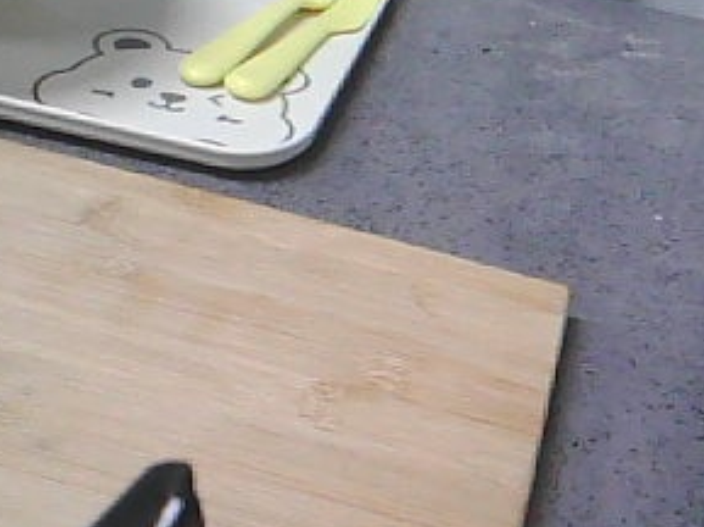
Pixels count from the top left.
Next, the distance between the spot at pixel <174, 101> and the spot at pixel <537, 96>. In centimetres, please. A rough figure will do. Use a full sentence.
The distance separating the spot at pixel <174, 101> and the spot at pixel <537, 96> is roughly 18 centimetres.
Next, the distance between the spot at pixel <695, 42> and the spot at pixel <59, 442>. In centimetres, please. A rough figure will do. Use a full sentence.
The distance separating the spot at pixel <695, 42> and the spot at pixel <59, 442> is roughly 47 centimetres.
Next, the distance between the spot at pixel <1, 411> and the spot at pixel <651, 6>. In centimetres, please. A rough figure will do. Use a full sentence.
The distance separating the spot at pixel <1, 411> and the spot at pixel <651, 6> is roughly 55 centimetres.
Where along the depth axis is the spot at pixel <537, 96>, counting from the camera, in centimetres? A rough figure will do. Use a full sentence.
From the lens, the spot at pixel <537, 96> is about 60 centimetres away.
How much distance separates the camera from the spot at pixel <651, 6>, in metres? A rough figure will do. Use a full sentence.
The estimated depth of the spot at pixel <651, 6> from the camera is 0.77 metres.
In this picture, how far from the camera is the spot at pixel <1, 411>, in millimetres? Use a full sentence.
In this image, the depth of the spot at pixel <1, 411> is roughly 356 millimetres.
